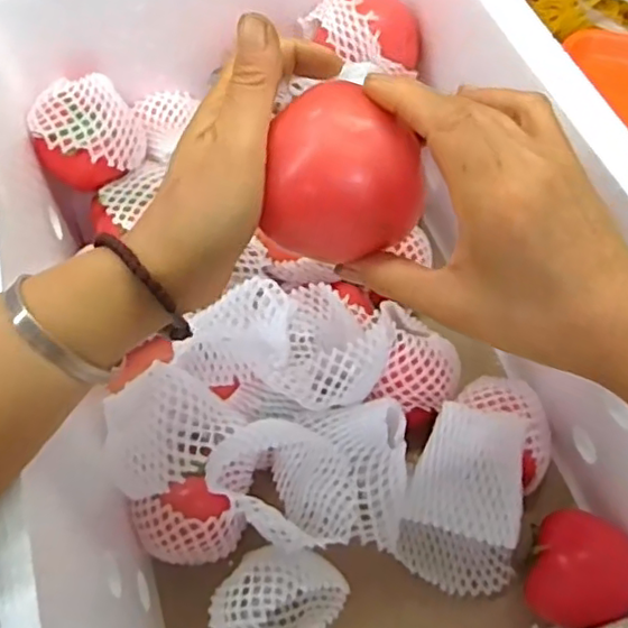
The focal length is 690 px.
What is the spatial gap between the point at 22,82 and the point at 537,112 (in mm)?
360

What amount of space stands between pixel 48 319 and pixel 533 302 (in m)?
0.184

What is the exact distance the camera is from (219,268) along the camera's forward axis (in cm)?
28.5

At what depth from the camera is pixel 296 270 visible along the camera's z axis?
504 millimetres

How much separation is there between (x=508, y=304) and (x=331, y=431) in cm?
20.1

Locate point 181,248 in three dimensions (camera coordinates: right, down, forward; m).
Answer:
(-0.052, -0.026, 0.266)

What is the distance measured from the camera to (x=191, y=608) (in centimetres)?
46.4

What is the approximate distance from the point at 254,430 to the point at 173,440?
5.4 centimetres

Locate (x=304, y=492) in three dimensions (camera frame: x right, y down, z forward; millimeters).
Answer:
(-6, 112, 436)

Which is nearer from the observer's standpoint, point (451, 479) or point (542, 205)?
point (542, 205)

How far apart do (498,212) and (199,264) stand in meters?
0.115

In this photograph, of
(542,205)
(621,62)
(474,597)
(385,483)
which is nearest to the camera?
(542,205)

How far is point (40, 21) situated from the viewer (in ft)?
1.510

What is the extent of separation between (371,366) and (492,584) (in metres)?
0.168

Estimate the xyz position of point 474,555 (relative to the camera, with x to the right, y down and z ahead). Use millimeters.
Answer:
(107, 161, 468)

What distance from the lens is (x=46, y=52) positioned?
18.74 inches

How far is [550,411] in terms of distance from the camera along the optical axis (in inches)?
19.86

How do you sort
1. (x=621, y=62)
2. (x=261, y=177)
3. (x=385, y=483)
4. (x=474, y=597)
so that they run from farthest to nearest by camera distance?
(x=621, y=62) → (x=474, y=597) → (x=385, y=483) → (x=261, y=177)

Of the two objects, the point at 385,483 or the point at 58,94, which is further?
the point at 58,94

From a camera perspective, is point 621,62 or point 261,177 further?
point 621,62

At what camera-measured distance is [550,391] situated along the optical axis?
0.505 m

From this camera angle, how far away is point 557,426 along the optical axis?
498 mm

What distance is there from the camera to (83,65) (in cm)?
50.0
